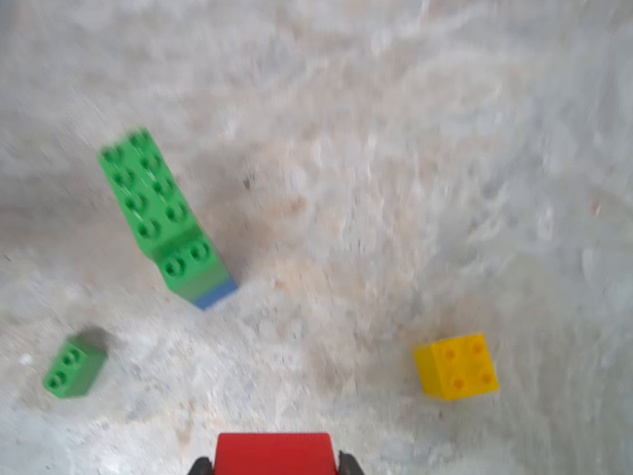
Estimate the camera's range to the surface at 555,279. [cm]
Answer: Around 28.5 cm.
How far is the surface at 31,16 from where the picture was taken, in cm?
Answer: Around 34.6 cm.
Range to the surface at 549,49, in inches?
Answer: Around 13.9 in.
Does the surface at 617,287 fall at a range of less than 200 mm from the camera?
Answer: No.
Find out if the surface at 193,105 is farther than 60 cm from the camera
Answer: No.
